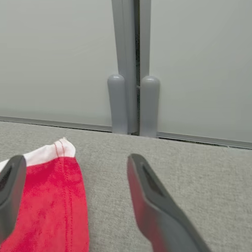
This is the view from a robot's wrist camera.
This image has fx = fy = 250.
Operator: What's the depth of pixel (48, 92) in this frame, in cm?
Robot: 63 centimeters
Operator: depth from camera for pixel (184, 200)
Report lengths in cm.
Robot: 21 centimeters
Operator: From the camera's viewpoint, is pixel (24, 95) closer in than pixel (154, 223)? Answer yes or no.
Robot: no
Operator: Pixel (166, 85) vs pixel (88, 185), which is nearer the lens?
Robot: pixel (88, 185)
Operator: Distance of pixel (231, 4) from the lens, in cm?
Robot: 41 centimeters
